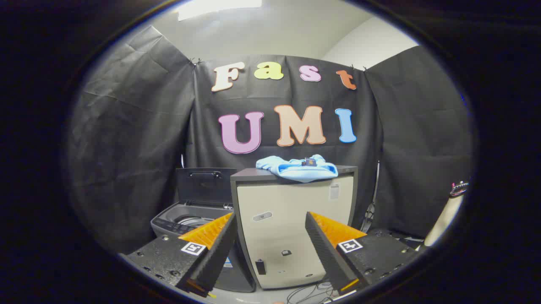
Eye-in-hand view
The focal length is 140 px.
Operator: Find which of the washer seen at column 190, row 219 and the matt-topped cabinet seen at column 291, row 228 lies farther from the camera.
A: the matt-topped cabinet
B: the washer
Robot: B
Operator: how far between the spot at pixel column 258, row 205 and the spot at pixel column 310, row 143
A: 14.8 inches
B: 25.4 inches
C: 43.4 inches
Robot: B
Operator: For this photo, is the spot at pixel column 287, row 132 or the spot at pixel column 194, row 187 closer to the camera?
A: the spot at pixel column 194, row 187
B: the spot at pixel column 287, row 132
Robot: A
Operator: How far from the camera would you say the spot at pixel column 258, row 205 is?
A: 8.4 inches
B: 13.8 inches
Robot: B
